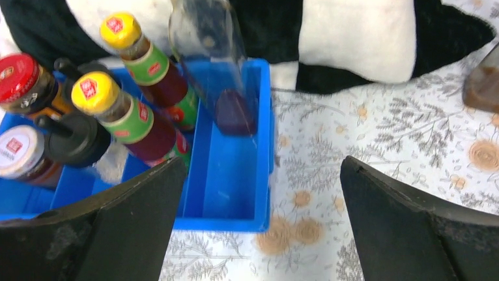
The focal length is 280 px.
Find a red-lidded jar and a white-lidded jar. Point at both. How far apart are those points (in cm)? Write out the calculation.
Red-lidded jar: pixel (23, 88), depth ≈ 30.5 cm
White-lidded jar: pixel (17, 160), depth ≈ 31.0 cm
Gap in the image plane ≈ 8.1 cm
Depth gap = 31.0 - 30.5 = 0.5 cm
Straight-line distance = sqrt(gap in the image plane^2 + depth gap^2) = sqrt(8.1^2 + 0.5^2) = 8.1 cm
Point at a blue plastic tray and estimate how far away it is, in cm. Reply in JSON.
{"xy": [224, 204], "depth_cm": 35.9}
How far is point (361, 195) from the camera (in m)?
0.115
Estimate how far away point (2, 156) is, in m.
0.315
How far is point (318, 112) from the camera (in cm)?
39.9
